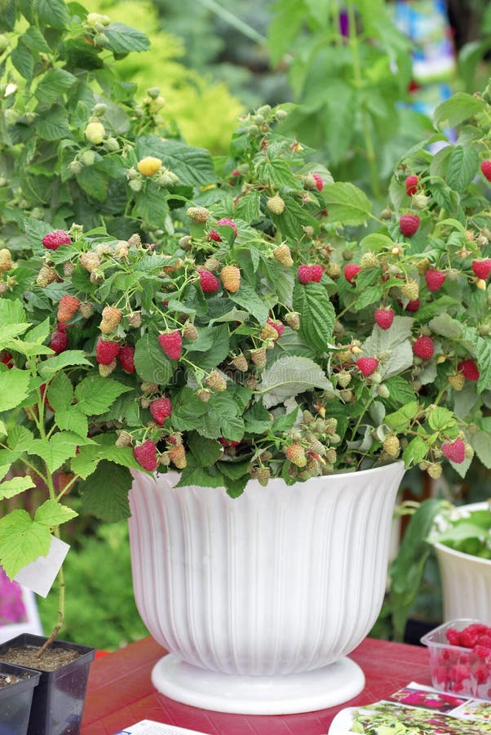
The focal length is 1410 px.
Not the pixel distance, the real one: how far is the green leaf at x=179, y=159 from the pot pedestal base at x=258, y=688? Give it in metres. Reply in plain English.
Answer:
The actual distance between the green leaf at x=179, y=159 and the pot pedestal base at x=258, y=688 is close to 0.59 m.
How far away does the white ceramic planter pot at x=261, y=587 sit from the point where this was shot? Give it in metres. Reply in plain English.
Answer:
From the viewpoint of this photo, the white ceramic planter pot at x=261, y=587 is 1.49 m away.
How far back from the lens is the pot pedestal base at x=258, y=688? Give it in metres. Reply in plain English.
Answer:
The z-distance from the camera to the pot pedestal base at x=258, y=688 is 1.53 m.
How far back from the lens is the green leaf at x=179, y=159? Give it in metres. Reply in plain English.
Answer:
Relative to the camera, the green leaf at x=179, y=159 sits at a depth of 1.57 m.
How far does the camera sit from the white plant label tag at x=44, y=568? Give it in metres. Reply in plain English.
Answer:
The white plant label tag at x=44, y=568 is at a depth of 1.41 m.
